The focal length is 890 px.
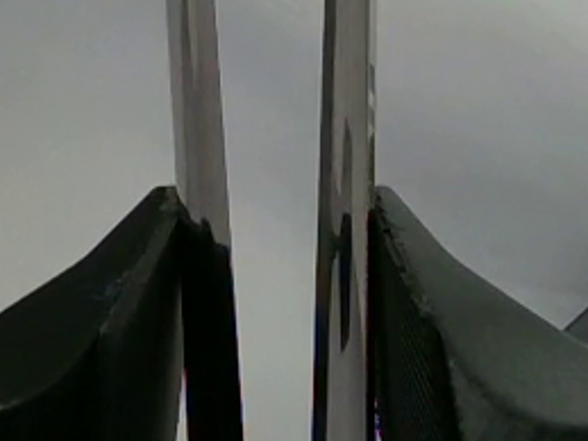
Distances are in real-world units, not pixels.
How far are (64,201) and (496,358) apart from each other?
0.913 ft

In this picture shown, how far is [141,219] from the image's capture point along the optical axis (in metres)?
0.131

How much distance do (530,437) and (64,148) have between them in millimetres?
292

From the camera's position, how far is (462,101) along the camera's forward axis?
329mm

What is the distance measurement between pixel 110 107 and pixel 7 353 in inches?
9.63

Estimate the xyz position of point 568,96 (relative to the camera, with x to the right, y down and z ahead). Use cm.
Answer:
(10.3, -4.7, 33.1)

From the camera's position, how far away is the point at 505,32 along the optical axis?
1.033ft

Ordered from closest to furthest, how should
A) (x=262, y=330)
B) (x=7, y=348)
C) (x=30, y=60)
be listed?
(x=7, y=348) < (x=30, y=60) < (x=262, y=330)

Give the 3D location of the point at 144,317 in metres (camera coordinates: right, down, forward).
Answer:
(-0.017, 0.011, 0.105)

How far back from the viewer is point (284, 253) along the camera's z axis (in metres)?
0.361

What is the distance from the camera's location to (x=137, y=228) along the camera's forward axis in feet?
0.413

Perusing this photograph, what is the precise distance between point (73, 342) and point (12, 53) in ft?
0.790

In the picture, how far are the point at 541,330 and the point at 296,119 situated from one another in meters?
0.242

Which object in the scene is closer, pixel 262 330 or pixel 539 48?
pixel 539 48

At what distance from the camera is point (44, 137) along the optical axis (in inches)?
12.73

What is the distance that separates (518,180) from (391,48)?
0.257ft

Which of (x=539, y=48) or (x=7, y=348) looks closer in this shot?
(x=7, y=348)

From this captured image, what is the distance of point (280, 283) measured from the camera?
0.369 meters

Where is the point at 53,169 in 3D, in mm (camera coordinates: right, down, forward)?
(-90, -19, 331)

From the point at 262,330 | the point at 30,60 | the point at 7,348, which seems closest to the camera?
the point at 7,348

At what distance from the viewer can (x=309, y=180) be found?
0.343m

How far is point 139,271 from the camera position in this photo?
10.8cm
